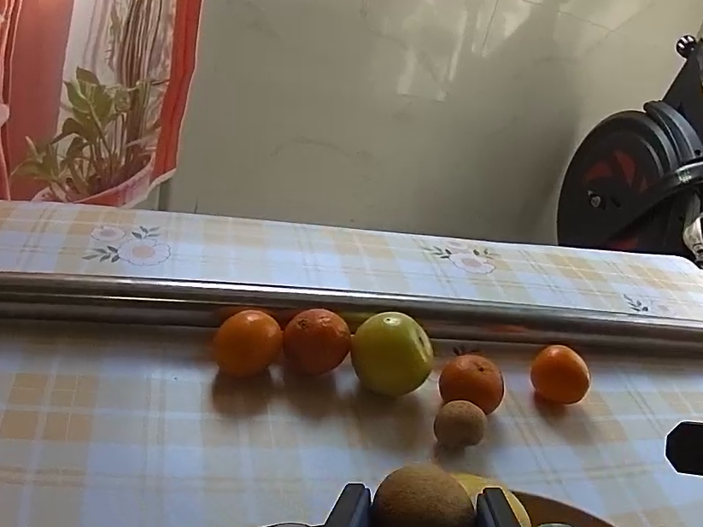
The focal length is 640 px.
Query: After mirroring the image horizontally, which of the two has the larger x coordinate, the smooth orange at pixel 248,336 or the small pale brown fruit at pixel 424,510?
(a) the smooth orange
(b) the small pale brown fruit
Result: a
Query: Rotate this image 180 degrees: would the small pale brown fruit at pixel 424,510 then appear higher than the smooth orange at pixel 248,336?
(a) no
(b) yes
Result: b
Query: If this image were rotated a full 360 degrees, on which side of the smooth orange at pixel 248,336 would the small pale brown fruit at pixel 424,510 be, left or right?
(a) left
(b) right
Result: b
